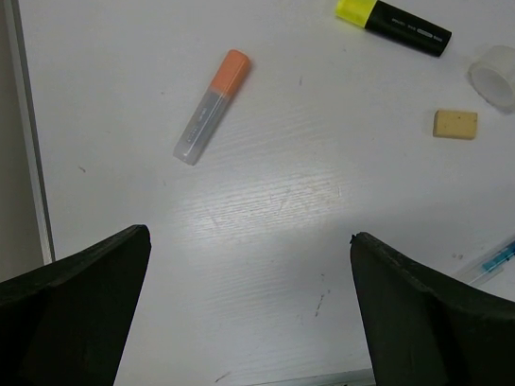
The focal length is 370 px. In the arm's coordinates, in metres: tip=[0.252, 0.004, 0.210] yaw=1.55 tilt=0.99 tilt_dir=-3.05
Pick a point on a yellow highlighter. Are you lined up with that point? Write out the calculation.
Yellow highlighter: pixel (393, 23)
Going straight down, the gripper lands at: (293, 234)
Offset right in the picture: about 0.093 m
Offset up in the picture: about 0.188 m
Picture right, in the arm's axes = (cos(yaw), sin(yaw)) = (cos(1.55), sin(1.55)) = (0.021, 1.000)
Picture up, in the arm's axes = (-sin(yaw), cos(yaw)) = (-1.000, 0.021)
Move = offset right * picture right + offset up * picture up = 0.093 * (0.021, 1.000) + 0.188 * (-1.000, 0.021) = (-0.186, 0.097) m
Goal = tip + move = (0.252, 0.004) + (-0.186, 0.097) = (0.066, 0.101) m
Distance to move = sqrt((-0.186)^2 + 0.097^2) = 0.210 m
Lined up (within 0.02 m)? 0.210 >= 0.02, so no
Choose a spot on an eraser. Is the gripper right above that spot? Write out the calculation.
Eraser: pixel (455, 123)
Going straight down, the gripper lands at: (293, 234)
Offset right in the picture: about 0.143 m
Offset up in the picture: about 0.096 m
Picture right, in the arm's axes = (cos(yaw), sin(yaw)) = (cos(1.55), sin(1.55)) = (0.021, 1.000)
Picture up, in the arm's axes = (-sin(yaw), cos(yaw)) = (-1.000, 0.021)
Move = offset right * picture right + offset up * picture up = 0.143 * (0.021, 1.000) + 0.096 * (-1.000, 0.021) = (-0.093, 0.145) m
Goal = tip + move = (0.252, 0.004) + (-0.093, 0.145) = (0.159, 0.149) m
Distance to move = sqrt((-0.093)^2 + 0.145^2) = 0.172 m
Lined up (within 0.02 m)? 0.172 >= 0.02, so no
